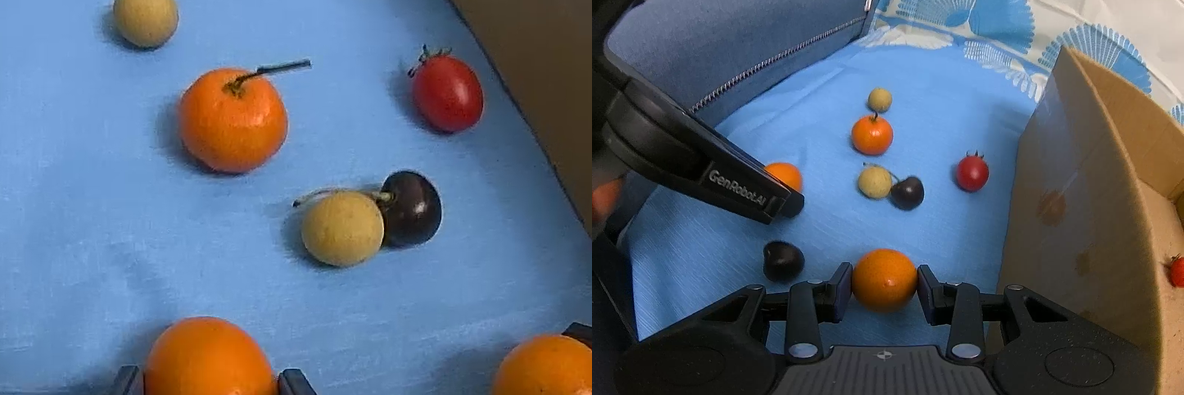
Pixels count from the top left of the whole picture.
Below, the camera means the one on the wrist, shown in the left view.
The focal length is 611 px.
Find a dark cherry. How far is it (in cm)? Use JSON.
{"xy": [411, 208], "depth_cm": 20.7}
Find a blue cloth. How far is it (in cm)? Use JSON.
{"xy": [36, 146], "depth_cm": 22.4}
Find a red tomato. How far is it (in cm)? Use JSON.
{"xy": [446, 92], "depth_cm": 23.9}
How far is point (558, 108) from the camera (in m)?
0.241
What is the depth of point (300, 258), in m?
0.212
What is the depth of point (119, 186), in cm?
21.8
